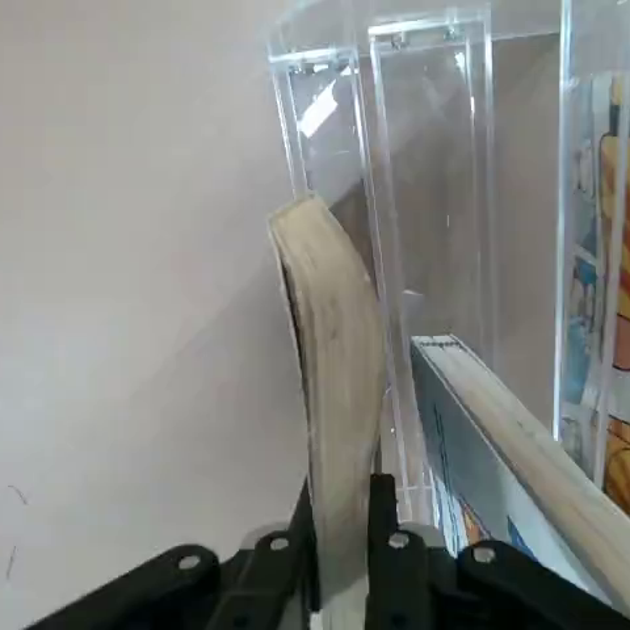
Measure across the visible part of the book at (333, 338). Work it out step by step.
Real size: about 9.9 cm
Opposite edges: (315, 196), (366, 578)
Size in pixels = sqrt((366 - 315)^2 + (578 - 196)^2) = 385 px
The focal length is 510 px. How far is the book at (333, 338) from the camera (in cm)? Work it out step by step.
Distance = focal length * real size / size in pixels = 510 * 9.9 / 385 = 13.1 cm
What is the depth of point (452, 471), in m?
0.23
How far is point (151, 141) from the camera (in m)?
0.30
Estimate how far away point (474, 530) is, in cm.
21.0
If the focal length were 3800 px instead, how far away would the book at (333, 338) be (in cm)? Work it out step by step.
Distance = focal length * real size / size in pixels = 3800 * 9.9 / 385 = 97.7 cm
